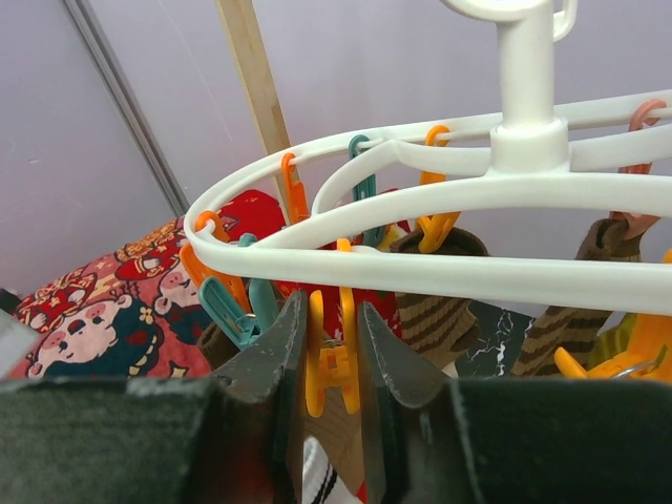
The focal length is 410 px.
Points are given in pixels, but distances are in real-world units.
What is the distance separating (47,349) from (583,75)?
0.68 meters

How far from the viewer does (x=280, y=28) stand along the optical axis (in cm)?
52.0

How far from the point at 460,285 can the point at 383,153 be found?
10.3 cm

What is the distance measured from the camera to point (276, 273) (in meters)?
0.14

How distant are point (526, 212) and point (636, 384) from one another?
1.772 feet

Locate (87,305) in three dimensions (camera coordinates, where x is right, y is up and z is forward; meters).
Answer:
(-0.348, -0.067, 0.562)

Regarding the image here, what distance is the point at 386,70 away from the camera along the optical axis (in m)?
0.49

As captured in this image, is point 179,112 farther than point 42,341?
Yes

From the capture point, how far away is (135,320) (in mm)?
541

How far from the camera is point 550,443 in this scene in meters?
0.03

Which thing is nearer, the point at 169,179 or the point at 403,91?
the point at 403,91

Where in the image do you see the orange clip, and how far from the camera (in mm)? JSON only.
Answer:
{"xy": [331, 370], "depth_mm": 140}

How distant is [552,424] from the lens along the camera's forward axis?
3.1 centimetres

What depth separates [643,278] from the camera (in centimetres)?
9.5

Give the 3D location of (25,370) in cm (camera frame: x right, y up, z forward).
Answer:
(-38.9, -14.0, 50.2)

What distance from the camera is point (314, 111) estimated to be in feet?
1.91

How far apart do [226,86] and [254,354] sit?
2.063ft

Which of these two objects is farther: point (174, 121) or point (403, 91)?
point (174, 121)
